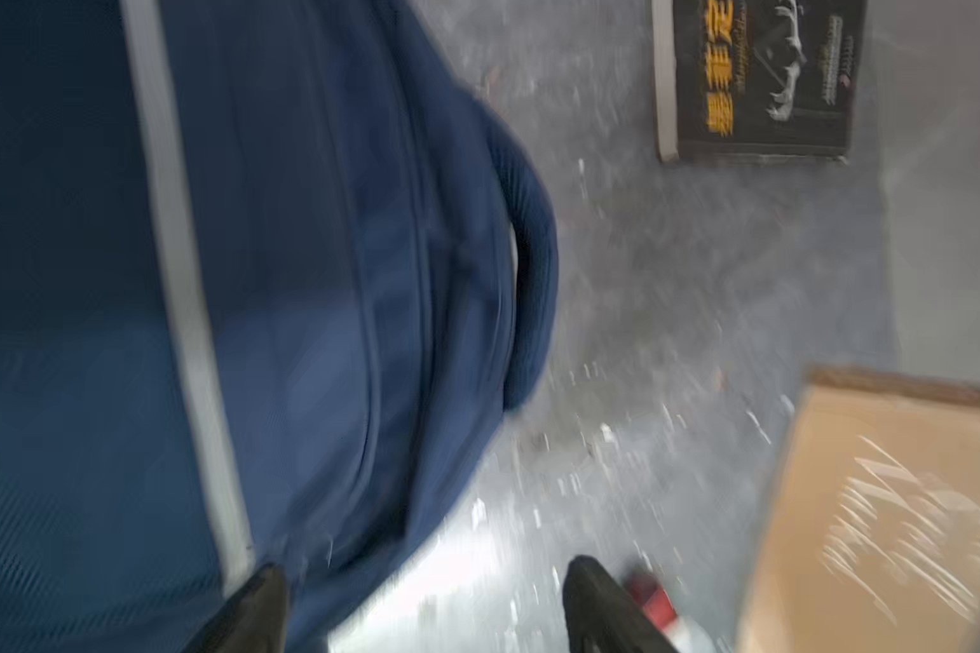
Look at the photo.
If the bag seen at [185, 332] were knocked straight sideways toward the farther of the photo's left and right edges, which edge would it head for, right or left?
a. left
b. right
b
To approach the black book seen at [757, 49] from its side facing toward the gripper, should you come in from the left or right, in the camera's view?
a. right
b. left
b
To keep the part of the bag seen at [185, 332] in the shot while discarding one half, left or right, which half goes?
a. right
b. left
a
